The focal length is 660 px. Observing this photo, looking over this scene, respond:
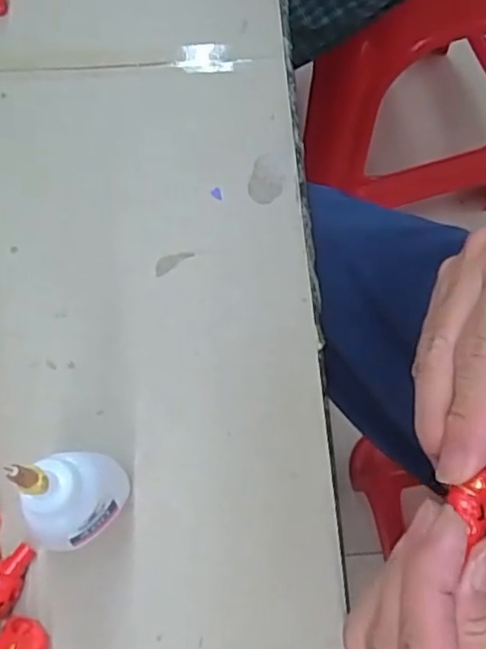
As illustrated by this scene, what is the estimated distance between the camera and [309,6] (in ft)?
1.892

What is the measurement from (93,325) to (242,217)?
0.082m

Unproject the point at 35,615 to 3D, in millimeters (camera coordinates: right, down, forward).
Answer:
(-74, 104, 250)

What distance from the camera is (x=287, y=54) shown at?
0.333 meters

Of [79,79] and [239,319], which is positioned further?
[79,79]

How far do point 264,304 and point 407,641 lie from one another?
142mm

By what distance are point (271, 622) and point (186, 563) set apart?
37 mm

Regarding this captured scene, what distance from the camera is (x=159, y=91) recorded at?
32.6cm

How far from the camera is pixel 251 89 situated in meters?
0.324

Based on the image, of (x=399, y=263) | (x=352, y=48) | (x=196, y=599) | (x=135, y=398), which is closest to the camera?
(x=196, y=599)

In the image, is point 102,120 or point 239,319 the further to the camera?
point 102,120

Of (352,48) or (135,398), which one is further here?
(352,48)

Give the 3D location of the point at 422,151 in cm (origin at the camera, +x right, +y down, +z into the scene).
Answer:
(35.4, -34.0, 125.3)

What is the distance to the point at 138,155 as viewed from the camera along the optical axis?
1.037 feet

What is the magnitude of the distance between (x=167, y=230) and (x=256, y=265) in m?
0.045

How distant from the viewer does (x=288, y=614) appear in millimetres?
248

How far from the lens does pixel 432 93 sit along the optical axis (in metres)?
1.155

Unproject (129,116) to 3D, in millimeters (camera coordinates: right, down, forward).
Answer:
(-57, -104, 322)

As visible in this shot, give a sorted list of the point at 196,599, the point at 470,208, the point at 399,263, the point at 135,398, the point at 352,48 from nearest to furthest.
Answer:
the point at 196,599 < the point at 135,398 < the point at 399,263 < the point at 352,48 < the point at 470,208

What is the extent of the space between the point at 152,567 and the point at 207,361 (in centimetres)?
8.1

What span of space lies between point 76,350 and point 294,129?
0.147 m

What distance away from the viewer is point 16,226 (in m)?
0.303

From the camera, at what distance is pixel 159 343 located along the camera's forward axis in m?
0.282
